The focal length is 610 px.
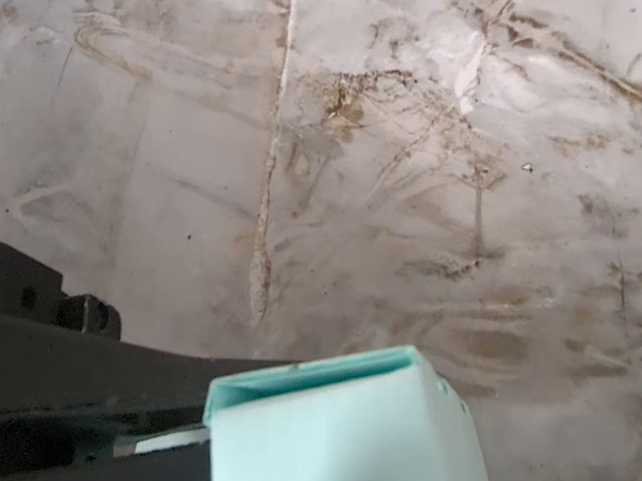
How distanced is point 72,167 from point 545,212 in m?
0.248

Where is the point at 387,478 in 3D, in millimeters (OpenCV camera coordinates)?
(12, 36, 104)

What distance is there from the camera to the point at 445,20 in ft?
0.809

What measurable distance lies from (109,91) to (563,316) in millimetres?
263

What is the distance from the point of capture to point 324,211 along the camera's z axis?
256mm

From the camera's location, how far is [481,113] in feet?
0.745

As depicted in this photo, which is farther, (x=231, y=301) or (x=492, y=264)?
(x=231, y=301)

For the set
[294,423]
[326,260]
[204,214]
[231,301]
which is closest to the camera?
[294,423]

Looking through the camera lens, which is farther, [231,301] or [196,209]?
[196,209]

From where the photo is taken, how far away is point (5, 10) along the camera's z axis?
425mm

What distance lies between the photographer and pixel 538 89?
8.54 inches

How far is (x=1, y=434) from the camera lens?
6.13 inches

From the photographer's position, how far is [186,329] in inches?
11.02

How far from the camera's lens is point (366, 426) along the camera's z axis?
11.0 cm

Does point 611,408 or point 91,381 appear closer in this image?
point 91,381

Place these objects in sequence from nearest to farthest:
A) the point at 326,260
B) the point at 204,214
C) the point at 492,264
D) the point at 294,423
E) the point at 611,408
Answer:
the point at 294,423 < the point at 611,408 < the point at 492,264 < the point at 326,260 < the point at 204,214

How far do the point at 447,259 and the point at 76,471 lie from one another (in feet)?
0.422

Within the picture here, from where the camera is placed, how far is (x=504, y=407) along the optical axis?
19.8 cm

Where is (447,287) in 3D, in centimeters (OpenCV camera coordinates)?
(4.7, 1.6, 21.9)

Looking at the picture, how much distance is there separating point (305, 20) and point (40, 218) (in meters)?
0.167

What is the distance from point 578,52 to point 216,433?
0.570 ft

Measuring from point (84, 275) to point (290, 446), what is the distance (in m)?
0.230

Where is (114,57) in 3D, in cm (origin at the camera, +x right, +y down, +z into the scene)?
(-10.6, -9.4, 35.5)
